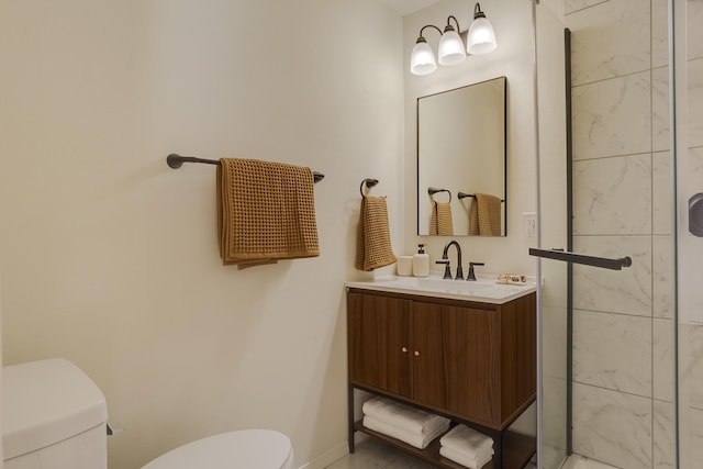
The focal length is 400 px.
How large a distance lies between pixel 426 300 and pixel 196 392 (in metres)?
1.02

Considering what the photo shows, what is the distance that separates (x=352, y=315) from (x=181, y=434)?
3.09ft

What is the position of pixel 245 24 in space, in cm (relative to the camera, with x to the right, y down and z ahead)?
(-45, -88, 170)

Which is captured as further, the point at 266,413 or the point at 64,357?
the point at 266,413

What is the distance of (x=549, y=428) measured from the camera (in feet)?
5.07

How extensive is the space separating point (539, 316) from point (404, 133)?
1.46 meters

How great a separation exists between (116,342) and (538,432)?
5.07 ft

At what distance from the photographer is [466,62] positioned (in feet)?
7.47

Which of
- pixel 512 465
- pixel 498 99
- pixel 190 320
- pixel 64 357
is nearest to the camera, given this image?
pixel 64 357

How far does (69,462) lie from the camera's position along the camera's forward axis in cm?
84

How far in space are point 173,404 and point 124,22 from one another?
1344mm

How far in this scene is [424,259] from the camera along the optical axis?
2334 mm

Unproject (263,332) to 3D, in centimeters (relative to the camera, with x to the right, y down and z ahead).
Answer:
(-38, 42, 175)

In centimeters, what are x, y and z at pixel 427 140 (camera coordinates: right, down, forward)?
(46, -57, 243)

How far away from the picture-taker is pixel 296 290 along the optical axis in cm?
188

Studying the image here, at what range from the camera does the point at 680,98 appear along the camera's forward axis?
107cm

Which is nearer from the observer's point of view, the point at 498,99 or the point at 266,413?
the point at 266,413

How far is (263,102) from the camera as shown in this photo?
1.76 metres

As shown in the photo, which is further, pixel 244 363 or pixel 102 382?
pixel 244 363

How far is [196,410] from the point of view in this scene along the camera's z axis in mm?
1533

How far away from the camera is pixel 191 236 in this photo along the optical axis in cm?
153

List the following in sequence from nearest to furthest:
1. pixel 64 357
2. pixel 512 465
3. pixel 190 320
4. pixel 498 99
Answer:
pixel 64 357, pixel 190 320, pixel 512 465, pixel 498 99

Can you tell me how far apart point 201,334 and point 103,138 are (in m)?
0.77
